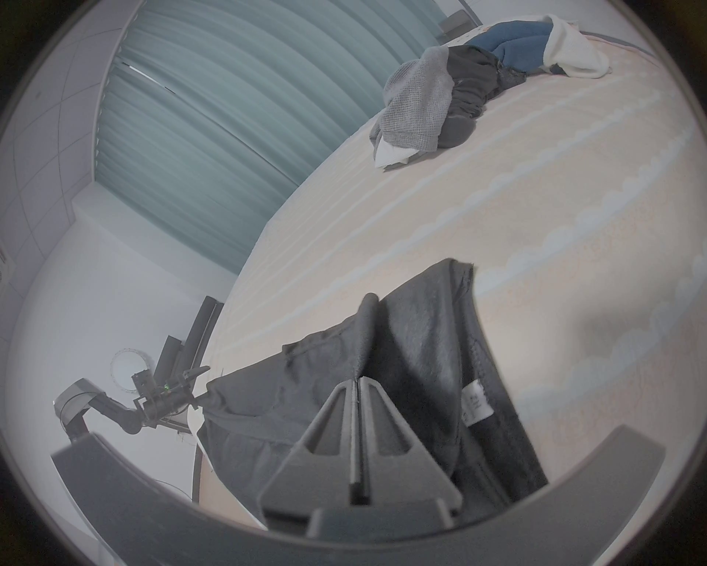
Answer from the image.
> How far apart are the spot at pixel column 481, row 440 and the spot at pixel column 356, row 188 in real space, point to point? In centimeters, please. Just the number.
39.0
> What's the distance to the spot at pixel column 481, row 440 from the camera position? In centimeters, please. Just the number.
6.4
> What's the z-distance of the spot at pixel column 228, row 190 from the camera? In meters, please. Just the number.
1.518
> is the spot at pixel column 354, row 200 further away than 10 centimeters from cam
yes
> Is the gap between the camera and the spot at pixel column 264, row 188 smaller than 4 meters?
yes
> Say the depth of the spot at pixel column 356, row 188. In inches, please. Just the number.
13.8
